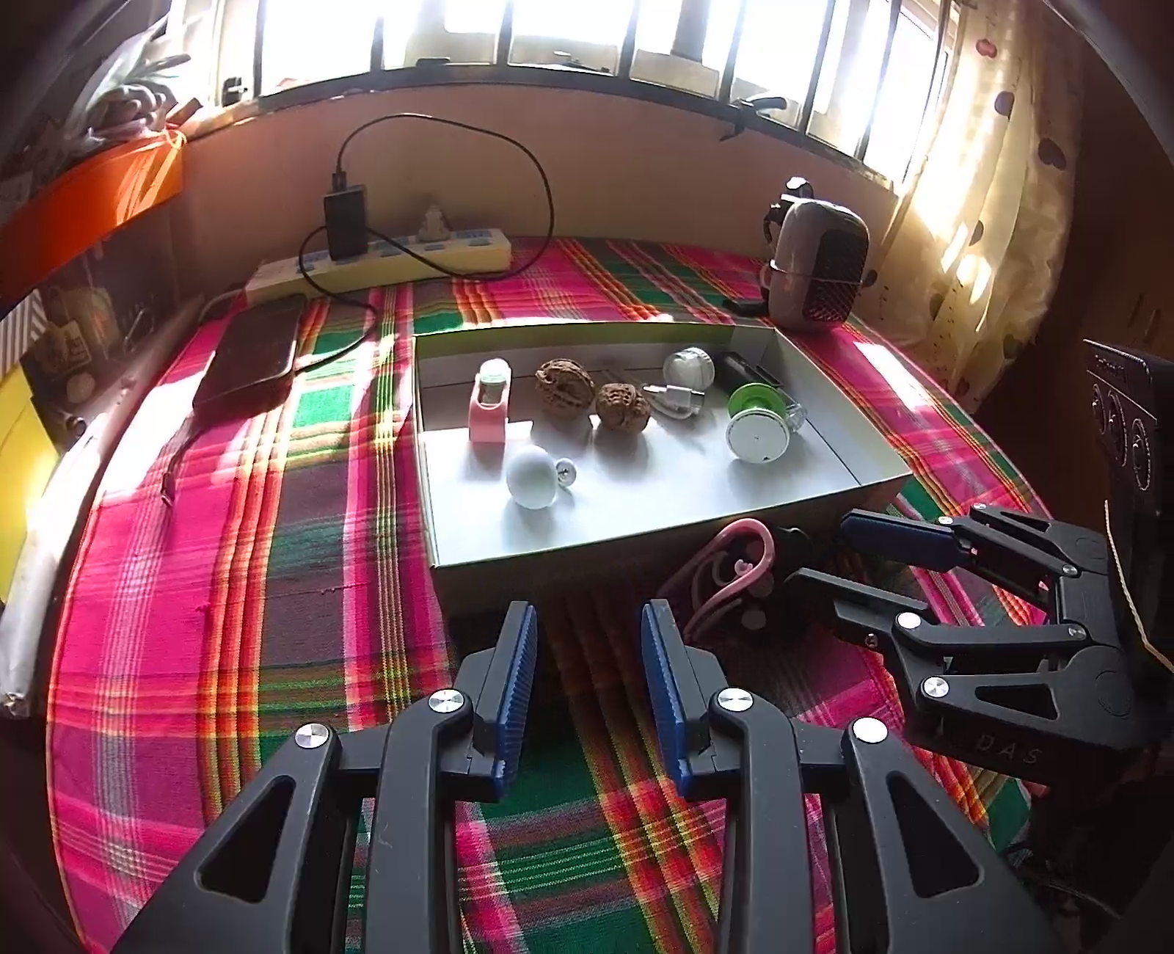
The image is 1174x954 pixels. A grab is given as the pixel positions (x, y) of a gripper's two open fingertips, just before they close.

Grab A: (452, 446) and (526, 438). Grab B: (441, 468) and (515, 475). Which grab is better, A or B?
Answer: A

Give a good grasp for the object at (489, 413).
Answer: [[459, 412], [524, 418]]

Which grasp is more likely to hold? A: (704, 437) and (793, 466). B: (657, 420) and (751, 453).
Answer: A

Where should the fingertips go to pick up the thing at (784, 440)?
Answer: [[704, 434], [795, 470]]

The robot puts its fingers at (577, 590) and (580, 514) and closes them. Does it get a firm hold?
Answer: No

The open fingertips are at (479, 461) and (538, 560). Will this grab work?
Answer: No

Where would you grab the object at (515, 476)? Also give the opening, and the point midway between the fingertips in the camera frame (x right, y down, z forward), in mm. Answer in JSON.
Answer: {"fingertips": [[464, 487], [597, 503]], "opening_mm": 58, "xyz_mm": [-24, -2, 194]}

